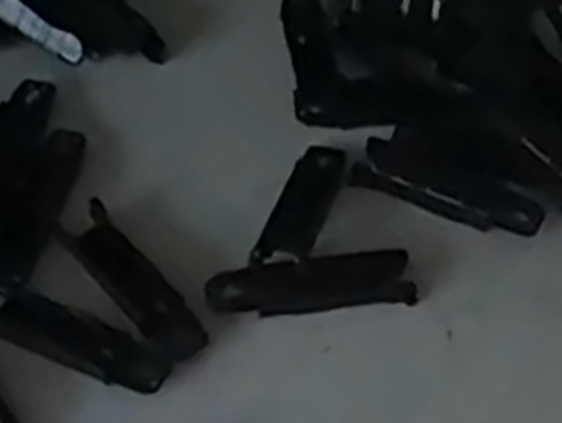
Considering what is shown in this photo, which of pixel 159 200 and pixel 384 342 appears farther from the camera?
pixel 159 200

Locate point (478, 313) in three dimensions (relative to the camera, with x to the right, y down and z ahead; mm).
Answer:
(62, 32, 340)

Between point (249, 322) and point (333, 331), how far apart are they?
1.04 inches

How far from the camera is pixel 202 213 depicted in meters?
0.37

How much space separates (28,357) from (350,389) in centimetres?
9.7

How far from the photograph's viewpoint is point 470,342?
33.5 cm

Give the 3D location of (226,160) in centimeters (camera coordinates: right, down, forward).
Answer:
(-1.9, -1.7, 38.0)

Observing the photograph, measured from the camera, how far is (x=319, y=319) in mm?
340

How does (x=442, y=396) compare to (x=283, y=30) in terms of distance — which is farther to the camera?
(x=283, y=30)

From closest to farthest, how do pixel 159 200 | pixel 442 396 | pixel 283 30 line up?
pixel 442 396 → pixel 159 200 → pixel 283 30

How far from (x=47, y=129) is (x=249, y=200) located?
0.08m

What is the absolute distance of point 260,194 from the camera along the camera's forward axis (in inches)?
14.52

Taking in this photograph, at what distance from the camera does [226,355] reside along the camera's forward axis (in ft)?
1.09

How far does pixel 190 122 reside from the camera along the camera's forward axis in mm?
392

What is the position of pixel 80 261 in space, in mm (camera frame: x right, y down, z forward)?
(-64, 16, 350)

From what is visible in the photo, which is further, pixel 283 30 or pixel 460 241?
pixel 283 30

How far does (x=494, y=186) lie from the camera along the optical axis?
0.36m

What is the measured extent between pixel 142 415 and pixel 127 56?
14.7 cm

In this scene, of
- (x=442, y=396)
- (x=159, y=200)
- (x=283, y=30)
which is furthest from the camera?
(x=283, y=30)

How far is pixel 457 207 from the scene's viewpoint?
359 millimetres

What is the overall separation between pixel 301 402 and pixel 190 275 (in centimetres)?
5.5

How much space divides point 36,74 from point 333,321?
14.7 cm

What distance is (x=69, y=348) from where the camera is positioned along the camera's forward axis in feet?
1.08
